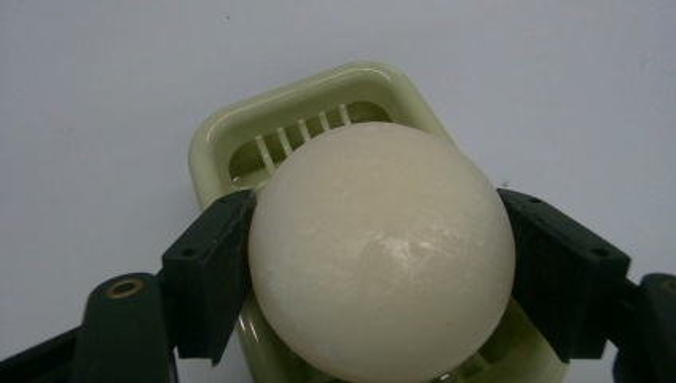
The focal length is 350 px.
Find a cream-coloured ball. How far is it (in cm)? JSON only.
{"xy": [381, 241], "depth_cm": 7.1}
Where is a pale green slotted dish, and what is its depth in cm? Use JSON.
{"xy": [254, 131], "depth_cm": 12.9}
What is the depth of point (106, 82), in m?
0.171
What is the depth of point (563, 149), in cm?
15.0
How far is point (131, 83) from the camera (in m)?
0.170
